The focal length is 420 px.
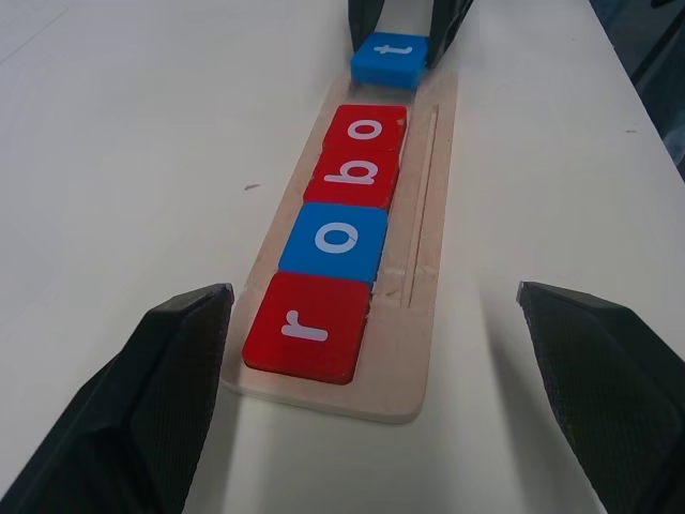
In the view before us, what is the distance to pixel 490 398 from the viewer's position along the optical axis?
111mm

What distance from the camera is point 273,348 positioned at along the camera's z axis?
0.346 ft

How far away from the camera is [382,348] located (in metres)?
0.110

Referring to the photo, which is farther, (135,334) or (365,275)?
(365,275)

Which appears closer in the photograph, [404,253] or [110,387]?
[110,387]

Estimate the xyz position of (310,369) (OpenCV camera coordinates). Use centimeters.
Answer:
(-0.8, 2.7, 10.2)

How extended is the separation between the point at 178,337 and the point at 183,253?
0.086m

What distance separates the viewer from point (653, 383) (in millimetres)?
60

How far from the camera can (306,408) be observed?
109 mm

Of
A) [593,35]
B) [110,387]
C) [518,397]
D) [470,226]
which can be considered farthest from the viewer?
[593,35]

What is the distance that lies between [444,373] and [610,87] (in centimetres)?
17.1

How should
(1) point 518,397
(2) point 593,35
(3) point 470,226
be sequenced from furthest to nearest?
(2) point 593,35
(3) point 470,226
(1) point 518,397

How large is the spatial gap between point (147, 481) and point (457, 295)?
3.84 inches

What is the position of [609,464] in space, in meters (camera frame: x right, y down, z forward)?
(0.045, 0.035, 0.070)

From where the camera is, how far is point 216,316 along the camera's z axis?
0.094m

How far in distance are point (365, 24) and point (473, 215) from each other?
0.339 ft

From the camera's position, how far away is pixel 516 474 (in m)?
0.099

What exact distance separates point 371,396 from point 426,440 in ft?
0.062

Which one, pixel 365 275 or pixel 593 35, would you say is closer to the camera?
pixel 365 275

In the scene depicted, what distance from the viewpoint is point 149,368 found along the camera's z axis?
6.4 centimetres

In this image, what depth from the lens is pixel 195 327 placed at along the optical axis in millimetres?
79

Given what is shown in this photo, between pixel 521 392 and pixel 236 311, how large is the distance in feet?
0.274

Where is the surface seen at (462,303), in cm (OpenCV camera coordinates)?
(3.7, 1.4, 13.0)
